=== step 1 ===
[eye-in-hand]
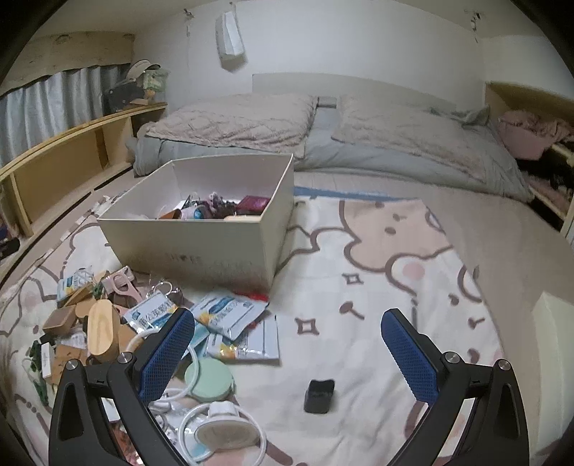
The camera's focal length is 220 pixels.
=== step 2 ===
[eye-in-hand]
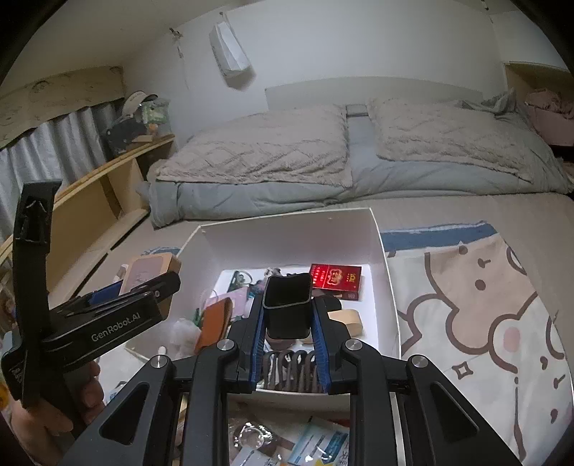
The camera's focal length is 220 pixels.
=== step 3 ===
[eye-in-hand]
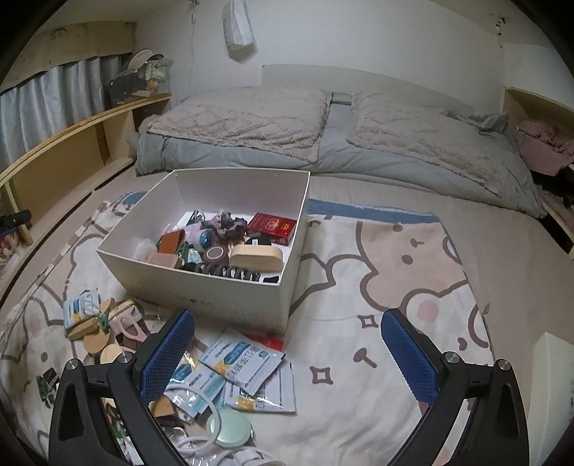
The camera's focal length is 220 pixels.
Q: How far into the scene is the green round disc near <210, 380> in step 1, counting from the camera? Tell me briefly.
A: 0.180 metres.
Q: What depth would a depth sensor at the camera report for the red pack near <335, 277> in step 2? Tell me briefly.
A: 0.348 metres.
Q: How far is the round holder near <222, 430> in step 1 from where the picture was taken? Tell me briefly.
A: Its depth is about 0.133 metres.
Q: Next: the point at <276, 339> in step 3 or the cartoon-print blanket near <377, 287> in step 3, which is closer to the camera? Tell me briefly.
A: The point at <276, 339> in step 3 is nearer the lens.
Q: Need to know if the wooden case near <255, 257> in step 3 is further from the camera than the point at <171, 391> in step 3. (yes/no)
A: yes
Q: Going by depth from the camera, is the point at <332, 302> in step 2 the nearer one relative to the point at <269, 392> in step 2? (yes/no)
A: no
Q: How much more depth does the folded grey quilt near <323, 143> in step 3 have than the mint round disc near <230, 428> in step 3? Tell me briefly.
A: Approximately 0.534 metres.
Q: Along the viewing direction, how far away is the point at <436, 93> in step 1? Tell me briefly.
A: That's 0.803 metres.
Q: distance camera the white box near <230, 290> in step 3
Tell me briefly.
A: 0.229 metres from the camera.
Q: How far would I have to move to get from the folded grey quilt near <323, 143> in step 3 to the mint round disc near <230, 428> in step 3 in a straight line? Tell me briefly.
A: Just about 0.787 metres.
